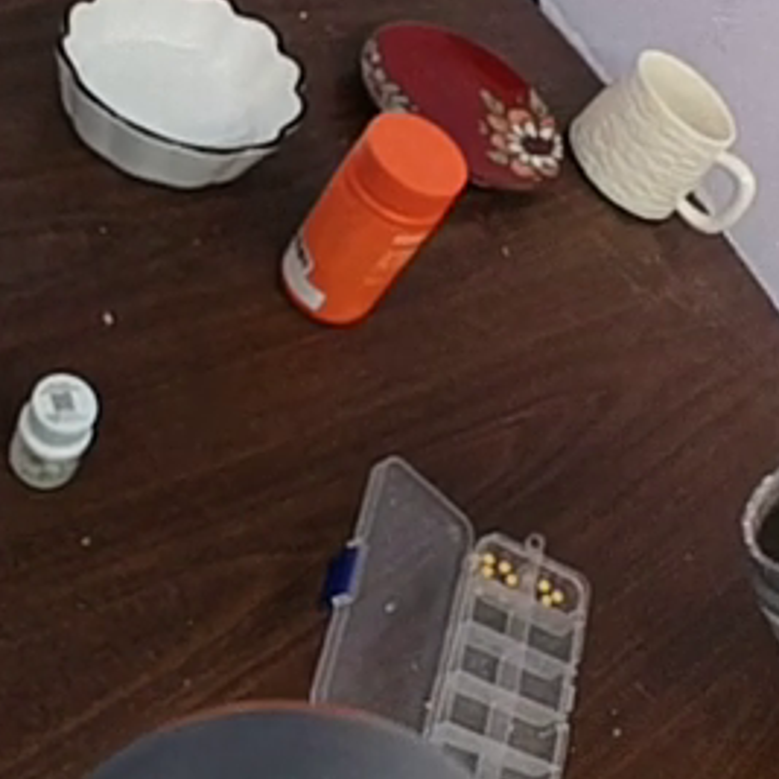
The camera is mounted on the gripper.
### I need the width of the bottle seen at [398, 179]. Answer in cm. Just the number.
5.0

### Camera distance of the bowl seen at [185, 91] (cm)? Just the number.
53.9

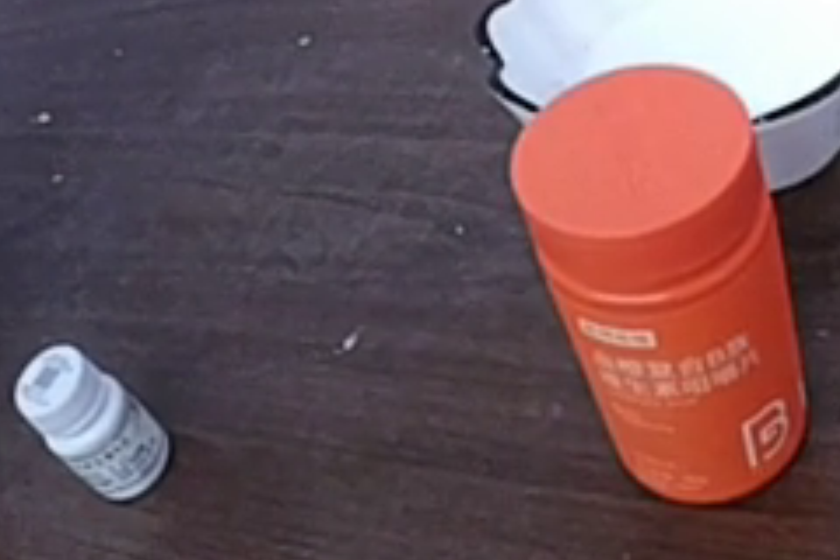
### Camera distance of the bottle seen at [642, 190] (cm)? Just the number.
23.1

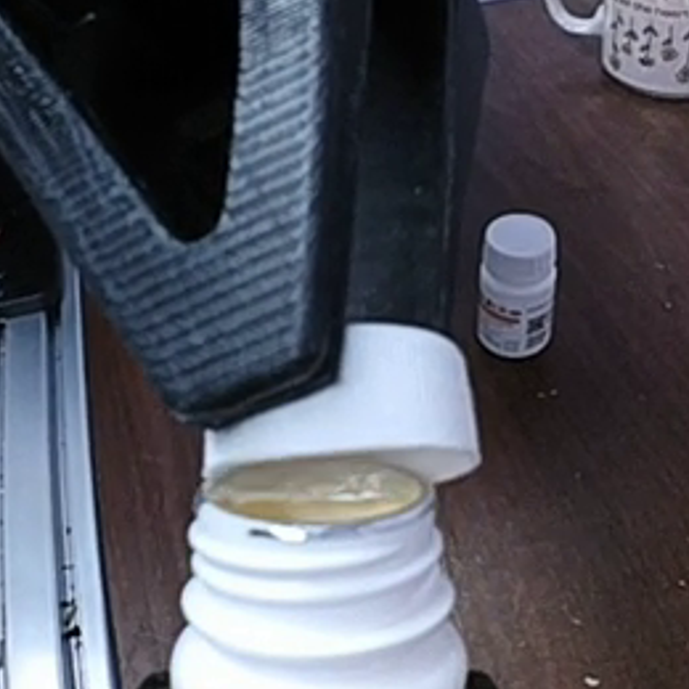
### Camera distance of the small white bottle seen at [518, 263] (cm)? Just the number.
35.8

